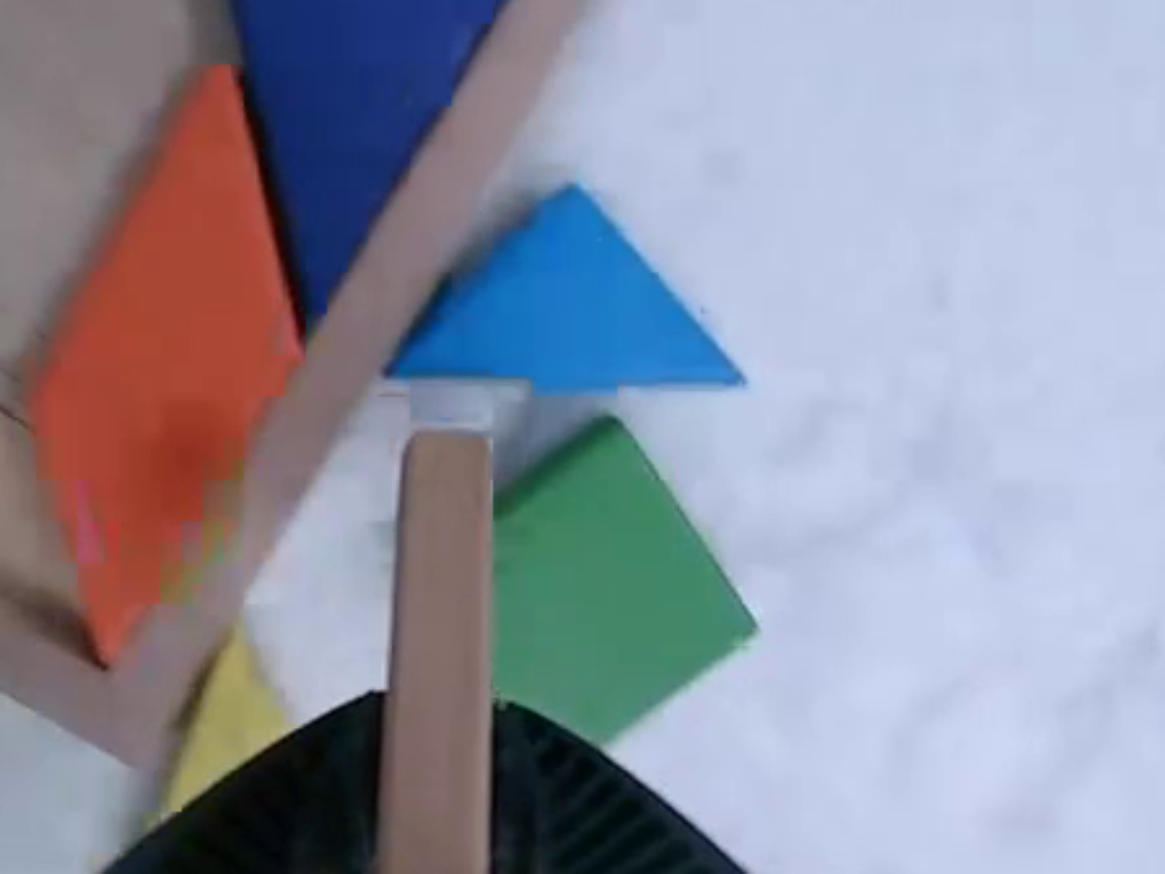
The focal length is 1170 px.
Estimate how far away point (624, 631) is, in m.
0.16
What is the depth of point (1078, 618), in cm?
17.3
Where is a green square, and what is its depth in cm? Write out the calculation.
Pixel: (621, 608)
Edges: (509, 490), (663, 699)
Size in the image = sqrt((663 - 509)^2 + (699 - 490)^2) = 260 px
Actual size ≈ 3.6 cm
Depth = focal length * actual size / size in the image = 1170 * 3.6 / 260 = 16.2 cm
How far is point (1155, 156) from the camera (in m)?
0.16
